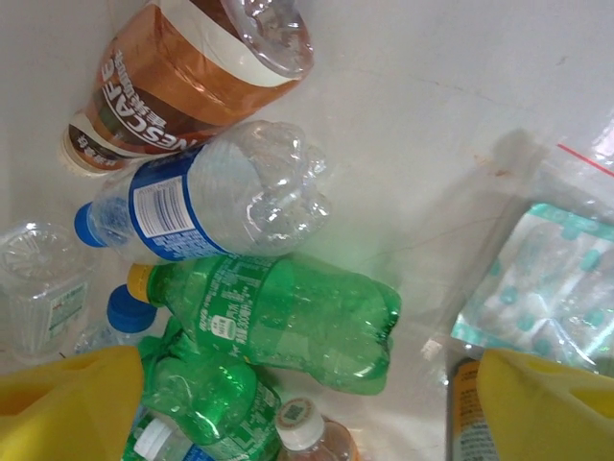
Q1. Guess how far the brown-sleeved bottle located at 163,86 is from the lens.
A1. Roughly 14.2 cm.

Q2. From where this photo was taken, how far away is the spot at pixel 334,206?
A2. Maybe 20.9 cm.

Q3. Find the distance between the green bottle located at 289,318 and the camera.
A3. About 18.7 cm from the camera.

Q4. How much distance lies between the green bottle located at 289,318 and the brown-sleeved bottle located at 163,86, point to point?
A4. They're about 11.7 cm apart.

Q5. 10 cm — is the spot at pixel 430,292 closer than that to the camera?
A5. No.

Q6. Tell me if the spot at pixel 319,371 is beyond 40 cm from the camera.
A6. No.

